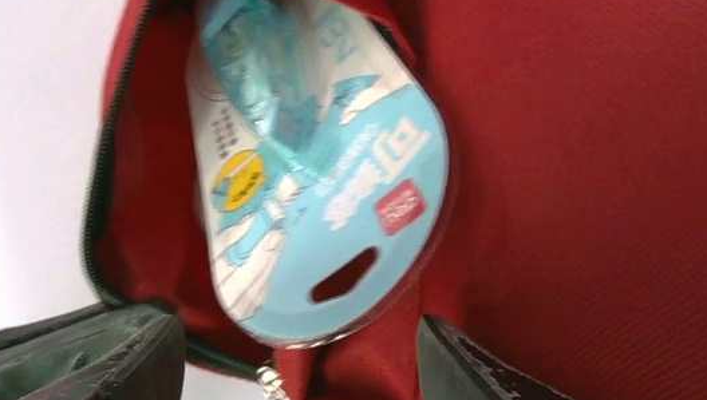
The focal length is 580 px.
[request] How far are pixel (123, 248) and the light-blue carded blister pack @ (326, 186) from each other in mm?
[reply] 89
[request] i need the depth for the light-blue carded blister pack @ (326, 186)
Answer in mm.
[reply] 165
[request] Could you work out the distance between pixel (284, 23) and pixel (296, 24) in mm?
[reply] 5
[request] Please tell me the depth of pixel (123, 248) as seen from the camera. Answer in mm.
[reply] 206
